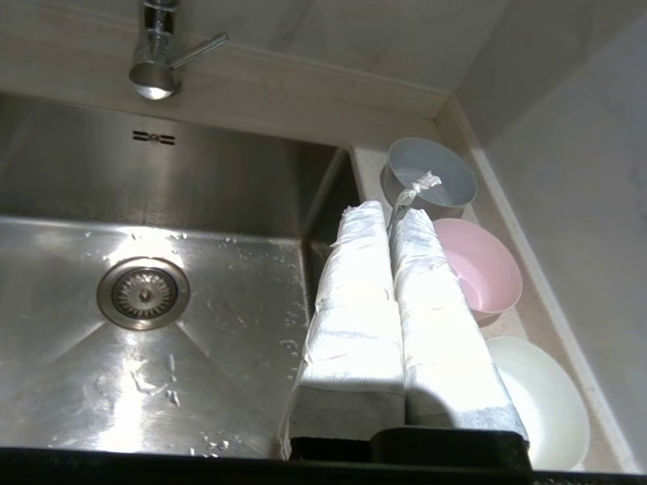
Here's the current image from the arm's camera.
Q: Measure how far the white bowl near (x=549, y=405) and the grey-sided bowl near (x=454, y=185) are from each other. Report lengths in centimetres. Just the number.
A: 27.1
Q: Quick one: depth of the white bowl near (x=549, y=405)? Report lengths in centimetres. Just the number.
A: 39.2
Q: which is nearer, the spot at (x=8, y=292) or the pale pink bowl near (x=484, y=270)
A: pale pink bowl near (x=484, y=270)
